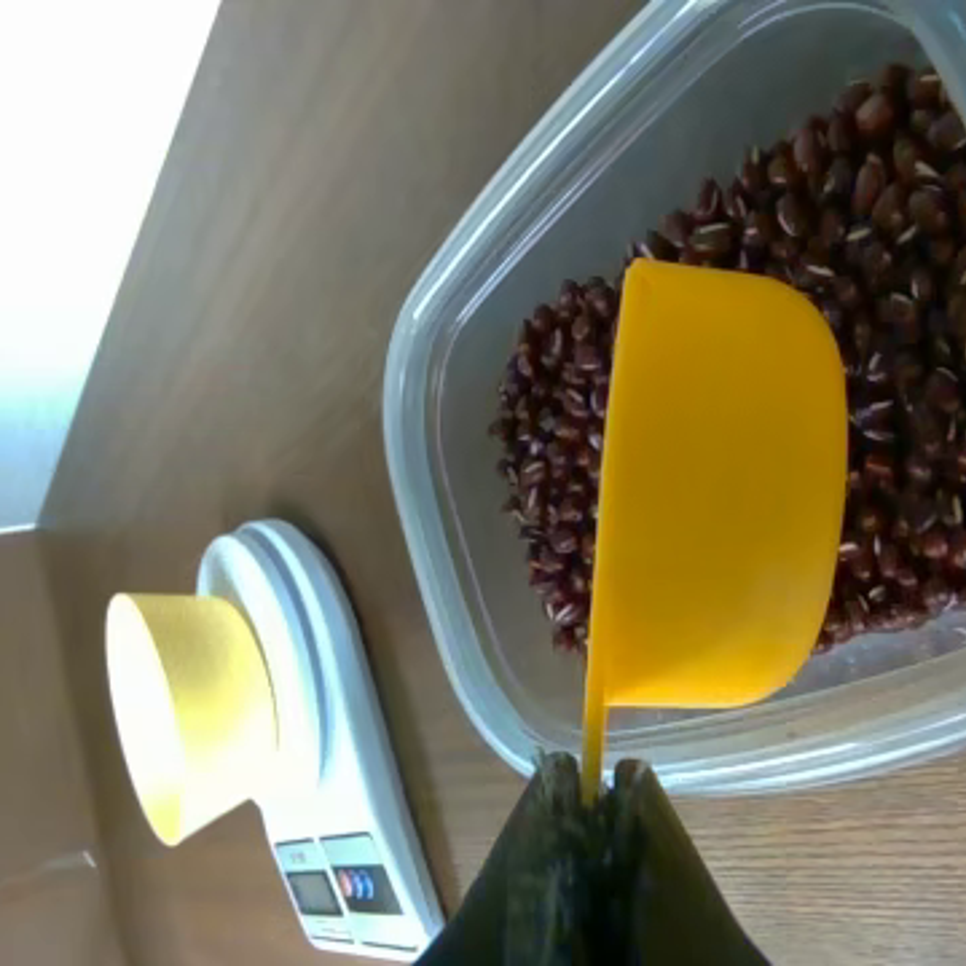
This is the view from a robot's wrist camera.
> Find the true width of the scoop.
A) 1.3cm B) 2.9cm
B) 2.9cm
